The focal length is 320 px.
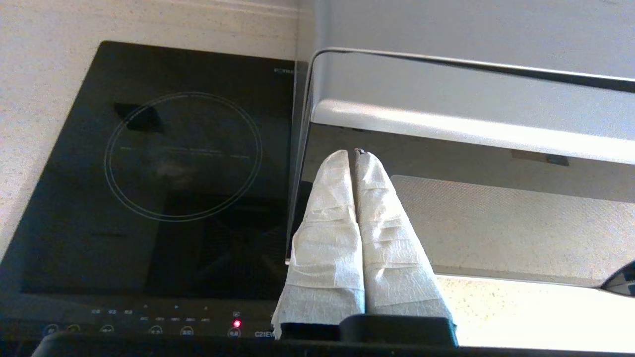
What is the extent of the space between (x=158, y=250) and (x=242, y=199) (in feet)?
0.330

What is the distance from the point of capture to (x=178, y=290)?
0.317m

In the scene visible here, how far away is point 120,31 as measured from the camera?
45.3cm

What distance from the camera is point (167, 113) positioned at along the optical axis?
0.400m

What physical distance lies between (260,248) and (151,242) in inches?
4.46

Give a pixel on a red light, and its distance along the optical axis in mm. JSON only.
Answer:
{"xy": [237, 323], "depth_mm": 310}

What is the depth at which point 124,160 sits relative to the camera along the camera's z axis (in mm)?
369

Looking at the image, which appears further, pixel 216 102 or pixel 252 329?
pixel 216 102

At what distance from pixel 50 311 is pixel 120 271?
0.216ft

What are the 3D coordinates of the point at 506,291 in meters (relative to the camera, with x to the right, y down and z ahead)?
(0.224, 0.133, 0.379)

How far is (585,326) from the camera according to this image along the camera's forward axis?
373mm

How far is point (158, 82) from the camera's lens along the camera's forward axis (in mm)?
418

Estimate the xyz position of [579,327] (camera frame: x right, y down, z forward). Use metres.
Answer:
(0.305, 0.172, 0.372)

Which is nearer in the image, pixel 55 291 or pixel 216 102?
pixel 55 291

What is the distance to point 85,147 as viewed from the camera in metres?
0.373

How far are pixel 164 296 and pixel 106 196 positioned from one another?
0.132 meters

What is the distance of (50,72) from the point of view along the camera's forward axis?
1.372 ft
